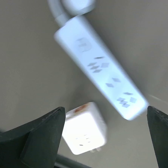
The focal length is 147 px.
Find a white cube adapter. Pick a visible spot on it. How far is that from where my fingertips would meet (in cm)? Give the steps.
Where the fingertips would meet: at (105, 109), depth: about 14.9 cm
White cube adapter: at (84, 129), depth: about 21.6 cm
Ahead = object depth - fingertip depth = 21.6 - 14.9 = 6.7 cm
Right of the fingertips: about -3.0 cm
Down from the fingertips: about 3.9 cm
Straight-line distance = sqrt(ahead^2 + right^2 + down^2) = sqrt(6.7^2 + (-3.0)^2 + 3.9^2) = 8.3 cm
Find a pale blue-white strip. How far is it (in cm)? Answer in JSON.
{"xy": [102, 71], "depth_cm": 22.1}
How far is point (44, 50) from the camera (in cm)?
24.6
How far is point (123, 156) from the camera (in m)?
0.288
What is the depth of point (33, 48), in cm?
24.7
